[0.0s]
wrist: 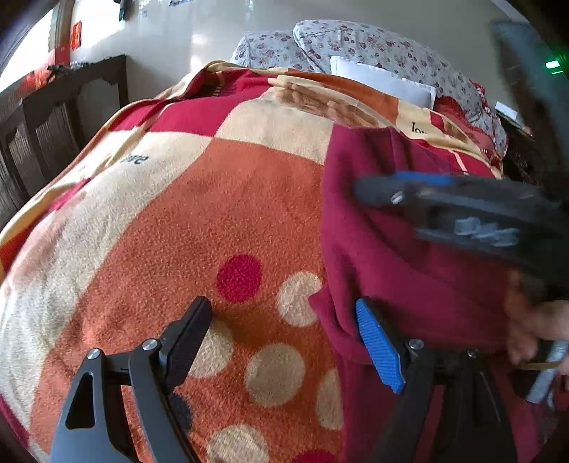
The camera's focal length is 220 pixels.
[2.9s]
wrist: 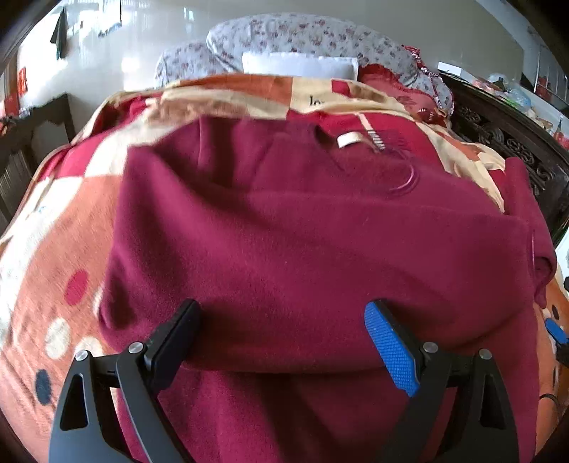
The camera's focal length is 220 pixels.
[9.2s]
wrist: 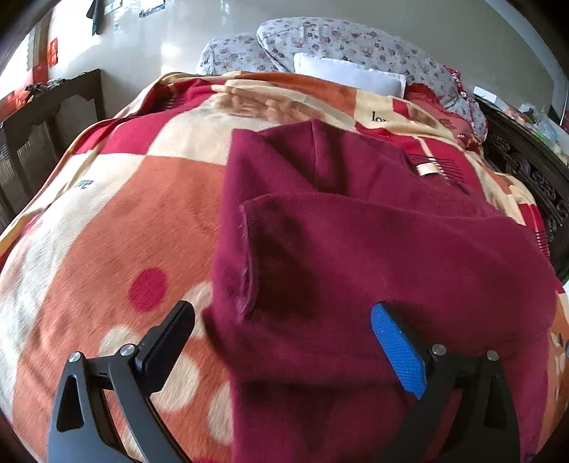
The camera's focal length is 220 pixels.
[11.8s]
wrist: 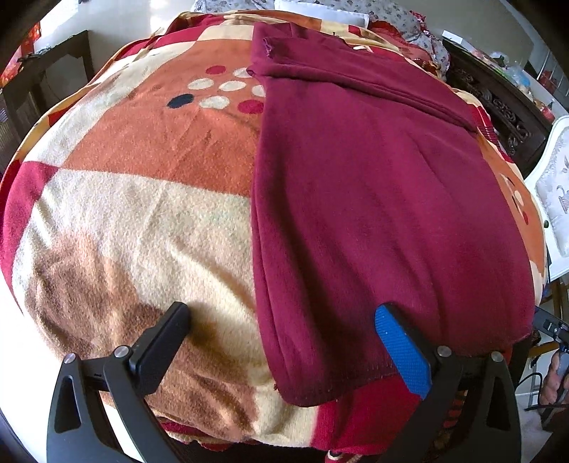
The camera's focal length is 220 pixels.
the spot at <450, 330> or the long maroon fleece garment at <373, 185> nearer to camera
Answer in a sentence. In the comparison between the spot at <450, 330> and the long maroon fleece garment at <373, 185>, the closer to the camera is the spot at <450, 330>.
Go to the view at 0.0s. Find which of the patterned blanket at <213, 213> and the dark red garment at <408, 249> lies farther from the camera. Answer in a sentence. Between the patterned blanket at <213, 213> and the dark red garment at <408, 249>, the more distant from the lens is the patterned blanket.
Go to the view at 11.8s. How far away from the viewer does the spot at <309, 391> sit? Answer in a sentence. The range from the camera to the spot at <309, 391> is 88 millimeters.
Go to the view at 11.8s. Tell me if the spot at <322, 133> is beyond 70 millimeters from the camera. Yes
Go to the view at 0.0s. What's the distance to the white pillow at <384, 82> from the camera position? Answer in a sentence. Relative to the camera, the white pillow at <384, 82> sits at a depth of 537 millimeters.
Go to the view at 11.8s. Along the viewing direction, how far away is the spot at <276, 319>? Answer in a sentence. The camera depth at the spot at <276, 319> is 103 millimeters.
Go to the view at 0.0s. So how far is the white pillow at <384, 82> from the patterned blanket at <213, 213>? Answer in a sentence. The direct distance between the white pillow at <384, 82> and the patterned blanket at <213, 213> works out to 749 millimeters.
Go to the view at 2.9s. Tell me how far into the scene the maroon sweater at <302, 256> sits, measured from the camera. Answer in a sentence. In camera coordinates, the maroon sweater at <302, 256> has a depth of 121 millimeters.
